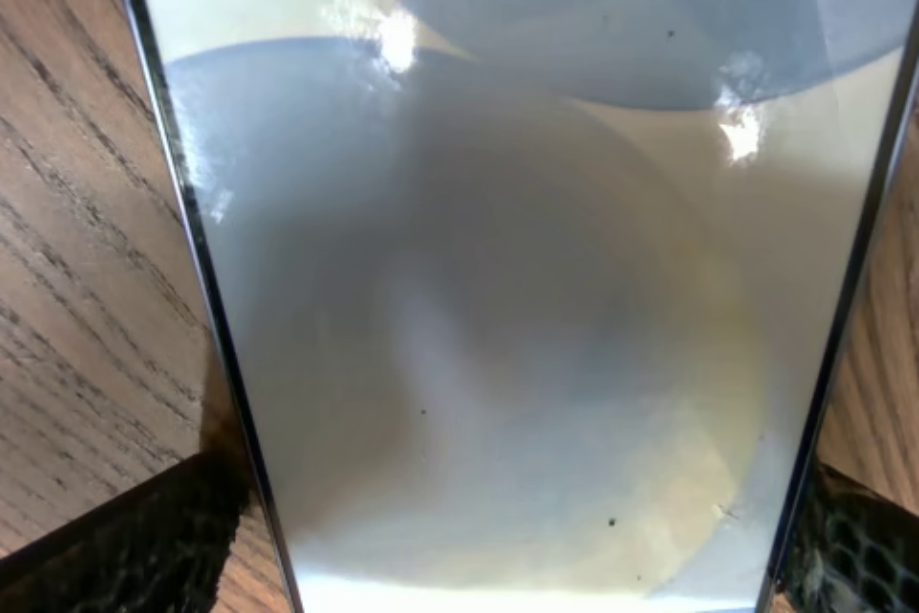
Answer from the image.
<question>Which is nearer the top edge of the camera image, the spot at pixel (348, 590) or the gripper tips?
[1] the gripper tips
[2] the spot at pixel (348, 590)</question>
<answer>1</answer>
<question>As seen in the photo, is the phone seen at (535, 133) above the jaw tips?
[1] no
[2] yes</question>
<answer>2</answer>
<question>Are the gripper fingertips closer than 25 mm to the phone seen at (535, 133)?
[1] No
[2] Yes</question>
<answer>1</answer>
